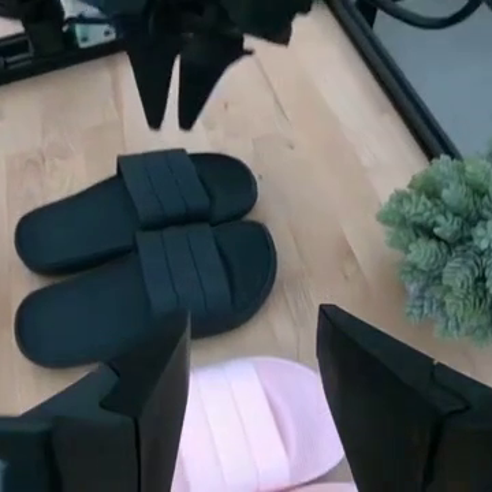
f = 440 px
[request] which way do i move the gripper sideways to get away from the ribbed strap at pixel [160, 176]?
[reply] right
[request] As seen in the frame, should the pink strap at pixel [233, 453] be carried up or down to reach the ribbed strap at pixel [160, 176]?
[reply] up
